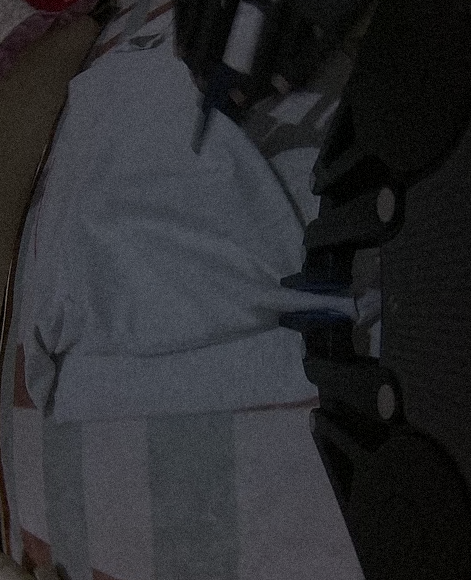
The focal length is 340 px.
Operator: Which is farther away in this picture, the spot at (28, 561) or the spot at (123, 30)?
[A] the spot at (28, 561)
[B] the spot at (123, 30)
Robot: [B]
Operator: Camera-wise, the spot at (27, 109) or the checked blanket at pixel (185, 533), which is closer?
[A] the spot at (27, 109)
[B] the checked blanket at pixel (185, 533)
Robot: [B]
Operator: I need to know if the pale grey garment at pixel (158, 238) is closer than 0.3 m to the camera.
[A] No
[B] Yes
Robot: [B]
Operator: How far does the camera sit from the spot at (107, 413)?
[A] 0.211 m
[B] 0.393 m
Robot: [A]
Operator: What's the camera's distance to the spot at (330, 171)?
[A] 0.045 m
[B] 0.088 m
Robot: [B]
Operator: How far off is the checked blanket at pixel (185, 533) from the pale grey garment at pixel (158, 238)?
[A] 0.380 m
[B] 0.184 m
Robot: [B]
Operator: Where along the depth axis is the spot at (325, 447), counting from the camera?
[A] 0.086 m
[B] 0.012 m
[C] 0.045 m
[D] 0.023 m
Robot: [A]
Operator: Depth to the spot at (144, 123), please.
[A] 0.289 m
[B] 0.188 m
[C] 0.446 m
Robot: [A]
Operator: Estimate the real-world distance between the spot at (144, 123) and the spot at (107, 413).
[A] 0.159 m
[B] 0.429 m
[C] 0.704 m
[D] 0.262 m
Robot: [D]
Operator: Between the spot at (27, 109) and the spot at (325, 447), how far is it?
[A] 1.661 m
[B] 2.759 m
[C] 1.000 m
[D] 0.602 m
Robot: [D]
